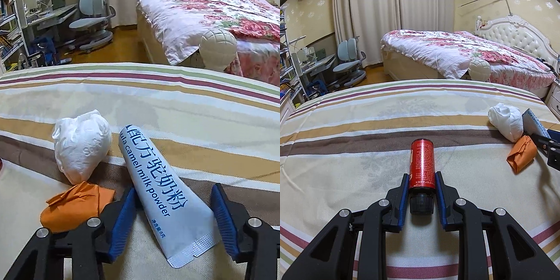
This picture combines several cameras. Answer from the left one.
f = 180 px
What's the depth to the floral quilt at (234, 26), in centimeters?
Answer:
40.4 centimeters from the camera.
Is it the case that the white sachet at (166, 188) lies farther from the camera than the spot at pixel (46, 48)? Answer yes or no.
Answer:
No.
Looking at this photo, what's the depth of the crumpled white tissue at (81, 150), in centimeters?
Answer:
11.8 centimeters or so.
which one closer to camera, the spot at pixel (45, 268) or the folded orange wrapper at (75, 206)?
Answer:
The spot at pixel (45, 268) is closer.
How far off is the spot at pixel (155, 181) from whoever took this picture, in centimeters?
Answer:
It's roughly 10.7 centimeters from the lens.
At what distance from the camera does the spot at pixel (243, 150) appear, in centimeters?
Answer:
Looks like 13.8 centimeters.
